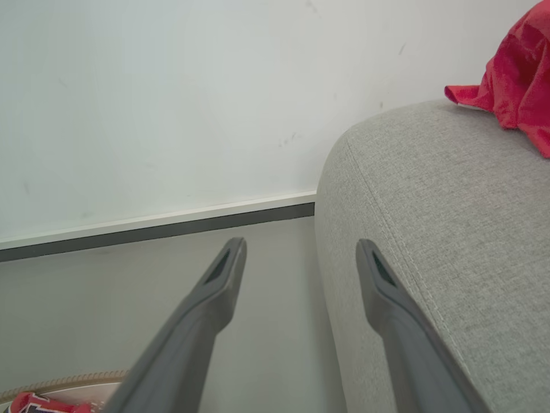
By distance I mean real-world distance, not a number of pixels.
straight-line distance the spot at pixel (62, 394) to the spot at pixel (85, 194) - 44.8cm
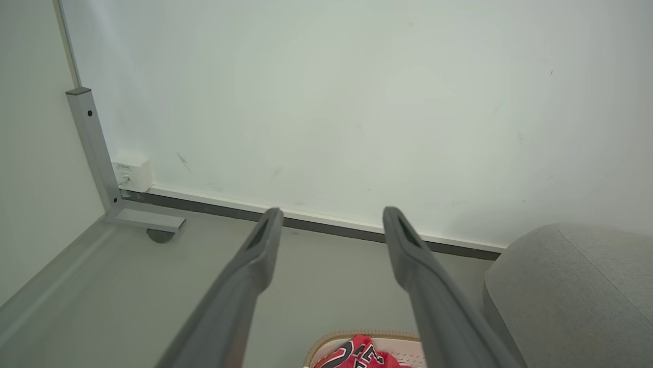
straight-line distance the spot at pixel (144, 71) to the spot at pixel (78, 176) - 28.6cm
